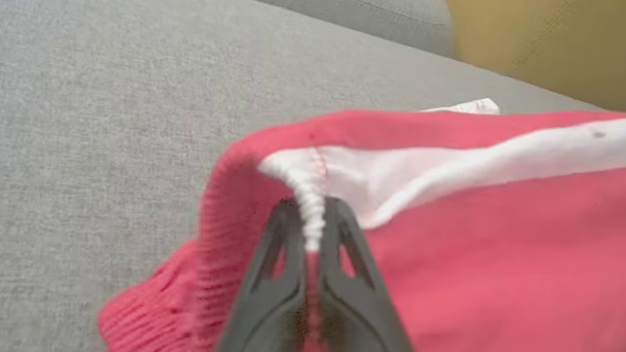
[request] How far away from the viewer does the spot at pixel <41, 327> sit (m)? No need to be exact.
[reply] Around 0.16 m.
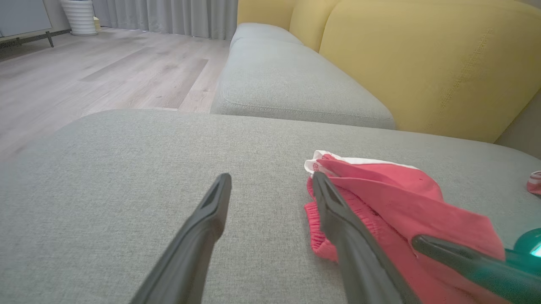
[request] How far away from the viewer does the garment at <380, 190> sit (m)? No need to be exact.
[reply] Around 0.15 m.
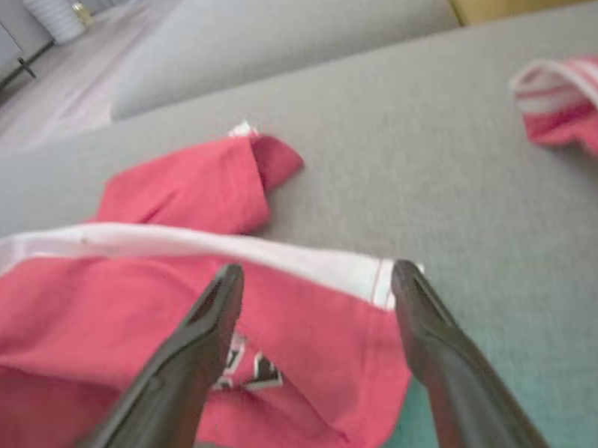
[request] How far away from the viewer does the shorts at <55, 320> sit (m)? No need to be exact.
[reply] Around 0.16 m.
